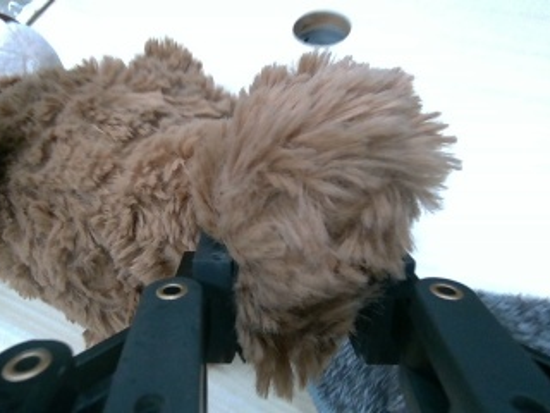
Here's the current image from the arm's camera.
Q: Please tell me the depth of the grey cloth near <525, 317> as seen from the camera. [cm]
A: Approx. 19.6 centimetres
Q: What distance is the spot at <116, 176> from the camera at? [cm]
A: Approx. 11.3 centimetres
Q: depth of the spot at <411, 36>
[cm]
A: Approx. 31.1 centimetres
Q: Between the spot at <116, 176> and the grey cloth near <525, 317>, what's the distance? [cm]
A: Approx. 20.5 centimetres
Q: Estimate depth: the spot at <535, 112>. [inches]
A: Approx. 10.4 inches
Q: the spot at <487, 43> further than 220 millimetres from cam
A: Yes
